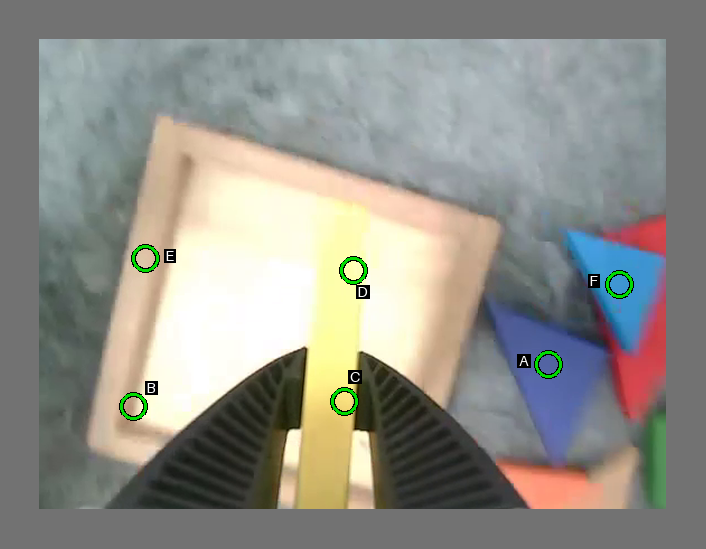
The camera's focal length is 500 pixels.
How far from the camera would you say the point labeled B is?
189 millimetres
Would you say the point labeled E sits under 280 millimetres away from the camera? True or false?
true
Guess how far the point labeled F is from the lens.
170 millimetres
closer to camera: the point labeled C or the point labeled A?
the point labeled C
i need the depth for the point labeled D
119 millimetres
